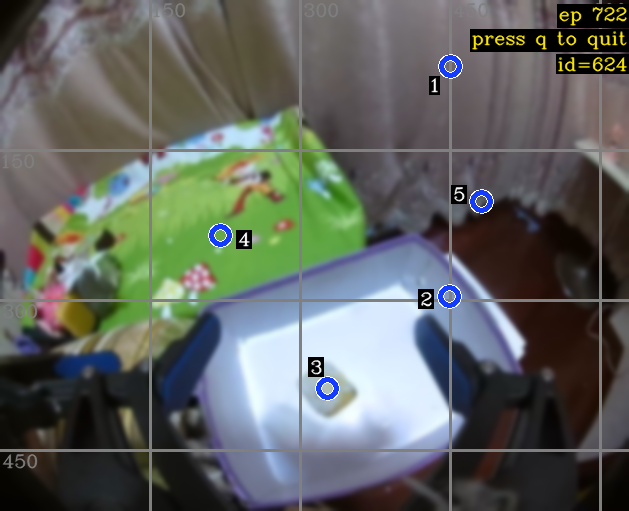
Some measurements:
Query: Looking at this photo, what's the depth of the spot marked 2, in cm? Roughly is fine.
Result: 28
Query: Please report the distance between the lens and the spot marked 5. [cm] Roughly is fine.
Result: 100
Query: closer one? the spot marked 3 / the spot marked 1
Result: spot marked 3
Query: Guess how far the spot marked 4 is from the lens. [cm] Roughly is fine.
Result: 37
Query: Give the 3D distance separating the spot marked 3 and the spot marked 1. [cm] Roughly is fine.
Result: 88
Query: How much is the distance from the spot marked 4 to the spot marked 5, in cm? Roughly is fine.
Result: 119
